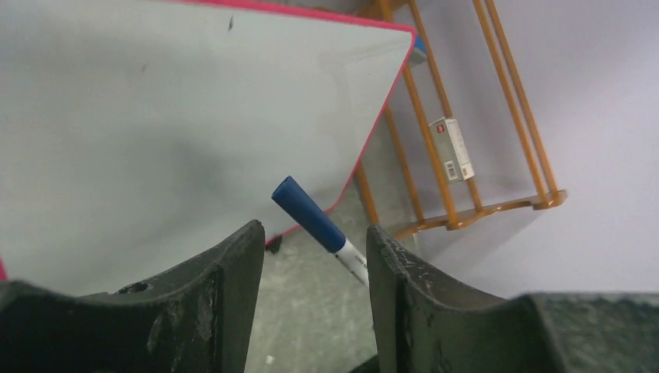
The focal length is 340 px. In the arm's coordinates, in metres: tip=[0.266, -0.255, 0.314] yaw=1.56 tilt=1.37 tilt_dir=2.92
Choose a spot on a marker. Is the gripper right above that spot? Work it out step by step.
Marker: pixel (291, 197)
Spot straight below the gripper: (314, 228)
Error right in the image ≈ -0.020 m
Error up in the image ≈ 0.007 m
Image right, in the arm's axes = (cos(yaw), sin(yaw)) = (cos(1.56), sin(1.56)) = (0.011, 1.000)
Image up, in the arm's axes = (-sin(yaw), cos(yaw)) = (-1.000, 0.011)
Move = error right × image right + error up × image up = -0.020 × (0.011, 1.000) + 0.007 × (-1.000, 0.011) = (-0.007, -0.020) m
Target = tip + move = (0.266, -0.255) + (-0.007, -0.020) = (0.259, -0.275) m
Distance to move = √((-0.007)² + (-0.020)²) = 0.021 m
Lined up (within 0.02 m)? 0.021 ≥ 0.02, so no
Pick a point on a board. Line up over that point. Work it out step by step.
Board: pixel (177, 102)
Spot straight below the gripper: (314, 228)
Error right in the image ≈ -0.040 m
Error up in the image ≈ 0.094 m
Image right, in the arm's axes = (cos(yaw), sin(yaw)) = (cos(1.56), sin(1.56)) = (0.011, 1.000)
Image up, in the arm's axes = (-sin(yaw), cos(yaw)) = (-1.000, 0.011)
Move = error right × image right + error up × image up = -0.040 × (0.011, 1.000) + 0.094 × (-1.000, 0.011) = (-0.094, -0.039) m
Target = tip + move = (0.266, -0.255) + (-0.094, -0.039) = (0.172, -0.294) m
Distance to move = √((-0.094)² + (-0.039)²) = 0.102 m
Lined up to begin with (within 0.02 m)? 0.102 ≥ 0.02, so no
